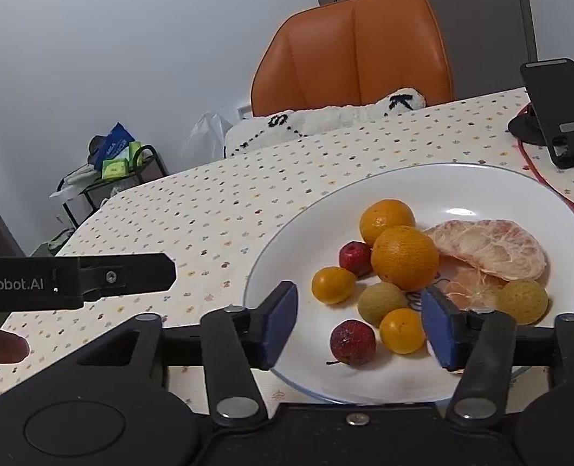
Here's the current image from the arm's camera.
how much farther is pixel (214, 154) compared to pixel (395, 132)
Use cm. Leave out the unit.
122
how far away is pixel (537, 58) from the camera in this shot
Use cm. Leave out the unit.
139
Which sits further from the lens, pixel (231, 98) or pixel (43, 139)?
pixel (43, 139)
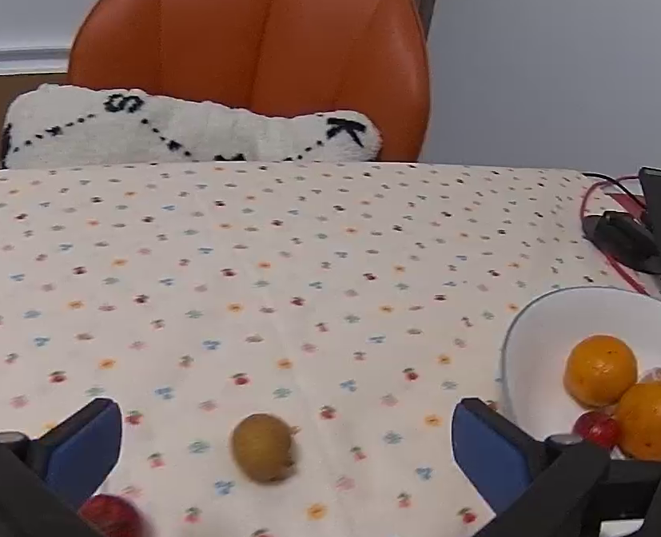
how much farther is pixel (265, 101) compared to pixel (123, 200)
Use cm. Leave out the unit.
38
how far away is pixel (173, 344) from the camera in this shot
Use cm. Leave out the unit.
29
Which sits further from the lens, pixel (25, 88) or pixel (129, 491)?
pixel (25, 88)
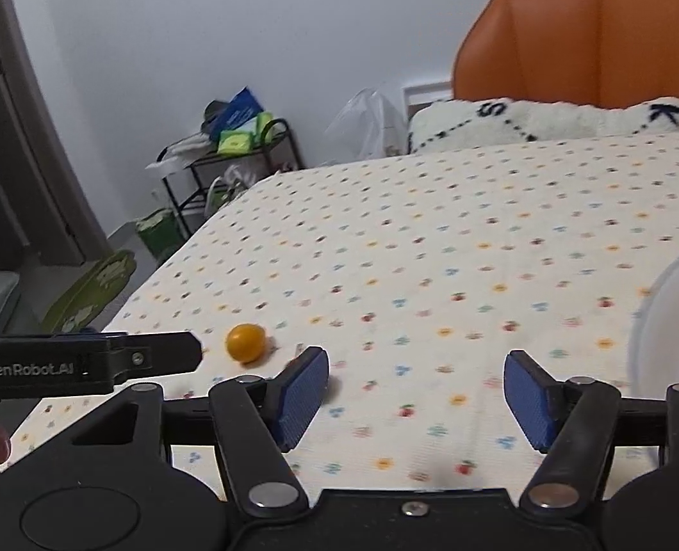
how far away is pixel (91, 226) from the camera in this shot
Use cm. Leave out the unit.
252
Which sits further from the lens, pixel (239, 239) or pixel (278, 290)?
pixel (239, 239)
